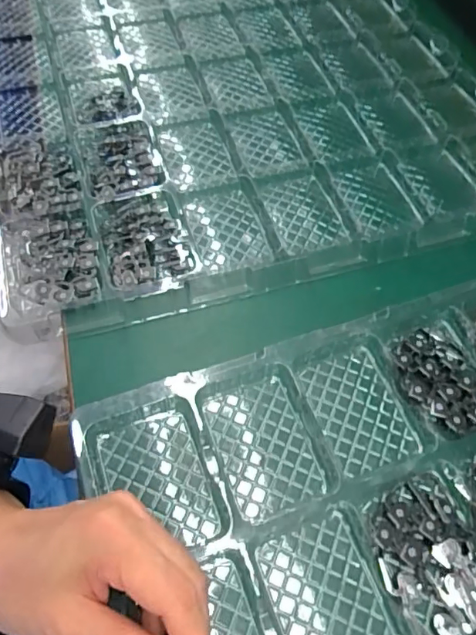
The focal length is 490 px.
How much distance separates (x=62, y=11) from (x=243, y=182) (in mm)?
329

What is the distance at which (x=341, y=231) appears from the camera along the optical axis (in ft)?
1.381

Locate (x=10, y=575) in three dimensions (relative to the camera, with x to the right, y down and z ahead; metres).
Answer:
(-0.098, 0.110, 0.215)

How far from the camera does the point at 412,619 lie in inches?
11.05

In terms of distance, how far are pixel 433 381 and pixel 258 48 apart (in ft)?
1.370

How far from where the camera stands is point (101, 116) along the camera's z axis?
0.463 m

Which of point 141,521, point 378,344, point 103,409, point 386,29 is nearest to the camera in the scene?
point 141,521

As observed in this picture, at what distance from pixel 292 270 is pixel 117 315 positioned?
141mm

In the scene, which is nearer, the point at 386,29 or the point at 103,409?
the point at 103,409

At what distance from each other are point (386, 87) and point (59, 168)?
13.76 inches

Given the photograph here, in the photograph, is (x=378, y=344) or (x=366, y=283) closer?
(x=378, y=344)

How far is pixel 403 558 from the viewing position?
291 millimetres

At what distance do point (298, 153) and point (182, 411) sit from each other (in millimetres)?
274

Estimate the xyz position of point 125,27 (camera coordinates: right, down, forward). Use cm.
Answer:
(-13.0, -33.6, 55.3)

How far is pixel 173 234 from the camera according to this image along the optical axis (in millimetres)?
398

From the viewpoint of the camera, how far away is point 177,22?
0.565 metres

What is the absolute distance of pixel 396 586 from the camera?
0.288m

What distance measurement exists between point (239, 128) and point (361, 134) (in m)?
0.122

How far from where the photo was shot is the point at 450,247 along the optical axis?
1.369ft

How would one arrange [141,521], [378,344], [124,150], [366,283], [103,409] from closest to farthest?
1. [141,521]
2. [103,409]
3. [378,344]
4. [366,283]
5. [124,150]

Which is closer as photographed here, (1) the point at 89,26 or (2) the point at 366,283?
(2) the point at 366,283

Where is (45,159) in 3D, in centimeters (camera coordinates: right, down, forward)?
(-17.2, -14.2, 43.0)

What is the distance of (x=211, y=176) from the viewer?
0.445 metres
